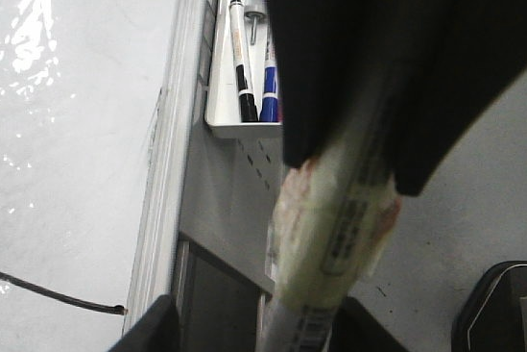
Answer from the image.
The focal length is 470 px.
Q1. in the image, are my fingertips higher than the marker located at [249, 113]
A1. no

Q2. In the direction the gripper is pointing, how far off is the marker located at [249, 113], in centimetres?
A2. 33.4 centimetres

